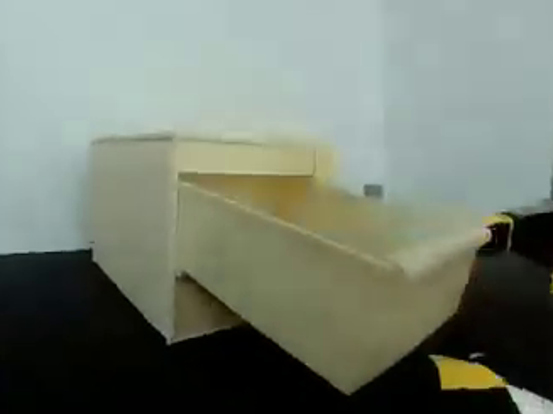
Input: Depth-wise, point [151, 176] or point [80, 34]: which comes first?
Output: point [151, 176]
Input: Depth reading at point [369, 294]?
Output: 115 mm
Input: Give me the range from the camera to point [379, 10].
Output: 838 mm
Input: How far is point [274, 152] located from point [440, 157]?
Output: 673 mm
